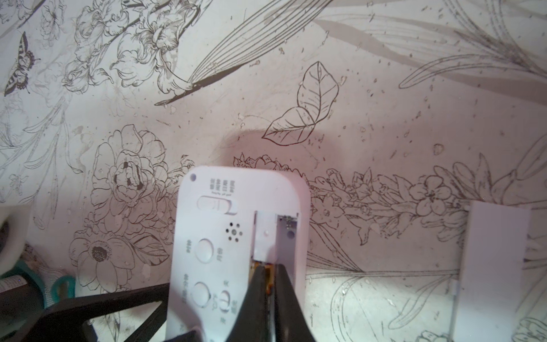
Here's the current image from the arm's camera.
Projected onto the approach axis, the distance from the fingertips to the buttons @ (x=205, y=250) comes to 1.5 centimetres.
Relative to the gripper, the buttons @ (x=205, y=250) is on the left.
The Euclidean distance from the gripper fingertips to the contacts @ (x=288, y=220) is 2.7 centimetres.
